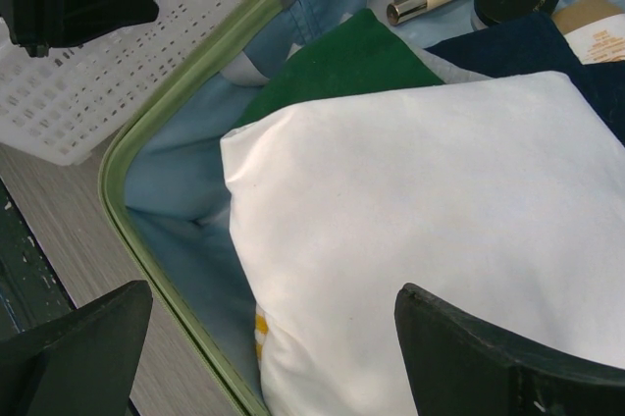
> left or right to line up w/ the white cloth at pixel (x=460, y=188)? Return JSON.
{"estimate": "right"}
> For the white bottle at pixel (x=604, y=34), what's the left/right correction for the gripper? Measure in centimetres. Return JSON. Count right as positive.
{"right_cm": 24.8}
